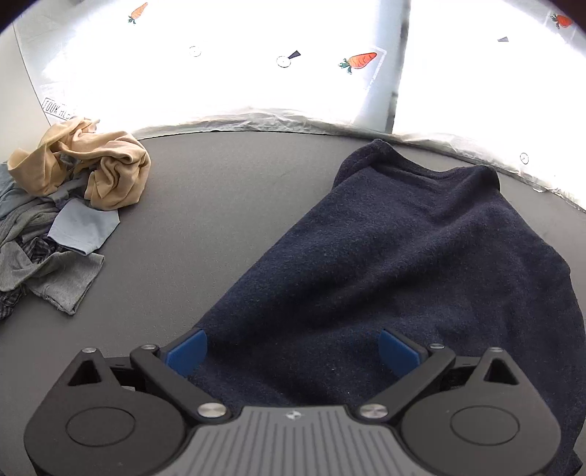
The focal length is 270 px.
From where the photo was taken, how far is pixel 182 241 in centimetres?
34.3

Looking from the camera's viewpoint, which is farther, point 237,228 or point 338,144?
point 338,144

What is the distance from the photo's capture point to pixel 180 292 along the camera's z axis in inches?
11.66

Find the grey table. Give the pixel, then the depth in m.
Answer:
(220,205), 0.386 m

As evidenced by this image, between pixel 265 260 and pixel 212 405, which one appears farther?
pixel 265 260

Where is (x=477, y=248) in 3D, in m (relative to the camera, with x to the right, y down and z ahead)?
(0.253, -0.025, 0.313)

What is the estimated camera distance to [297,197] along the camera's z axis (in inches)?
15.51

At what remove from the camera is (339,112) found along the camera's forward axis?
0.501m

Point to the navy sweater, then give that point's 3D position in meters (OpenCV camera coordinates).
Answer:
[402, 256], at (0.117, -0.010, 0.274)

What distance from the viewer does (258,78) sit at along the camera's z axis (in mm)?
464

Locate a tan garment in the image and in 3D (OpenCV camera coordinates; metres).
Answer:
(99, 165), at (-0.314, -0.166, 0.345)

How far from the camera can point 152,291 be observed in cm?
29.6

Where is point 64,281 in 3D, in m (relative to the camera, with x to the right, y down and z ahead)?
(-0.328, 0.021, 0.295)

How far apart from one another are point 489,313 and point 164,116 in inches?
29.58

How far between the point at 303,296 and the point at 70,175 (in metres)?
0.479

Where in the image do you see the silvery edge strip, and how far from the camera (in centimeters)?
(256, 117), 53.5 centimeters

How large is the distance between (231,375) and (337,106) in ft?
1.716

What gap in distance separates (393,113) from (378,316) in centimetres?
43.5

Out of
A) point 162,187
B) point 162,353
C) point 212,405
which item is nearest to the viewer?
point 212,405

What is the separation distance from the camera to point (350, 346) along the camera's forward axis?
0.231 m

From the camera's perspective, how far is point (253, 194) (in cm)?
39.9
